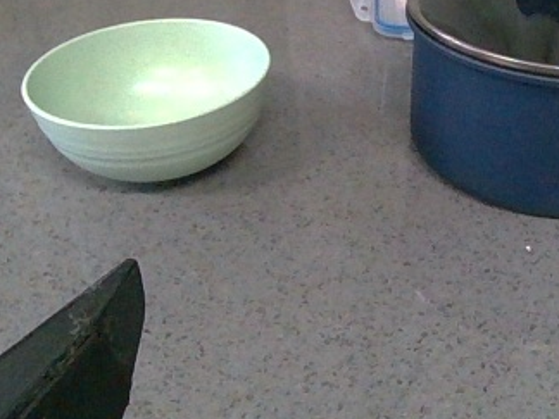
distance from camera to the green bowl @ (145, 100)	42.9 cm
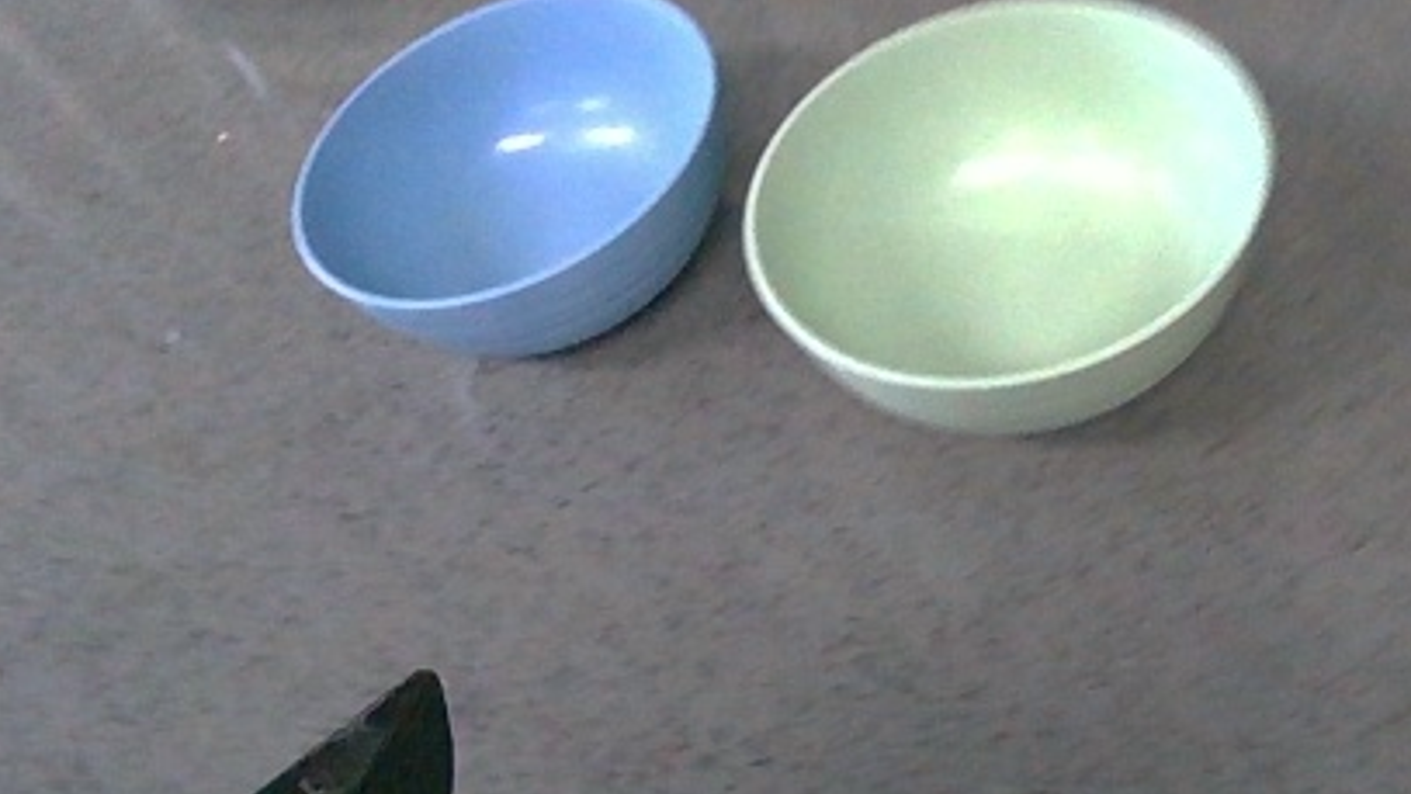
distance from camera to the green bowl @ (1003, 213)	39.8 cm
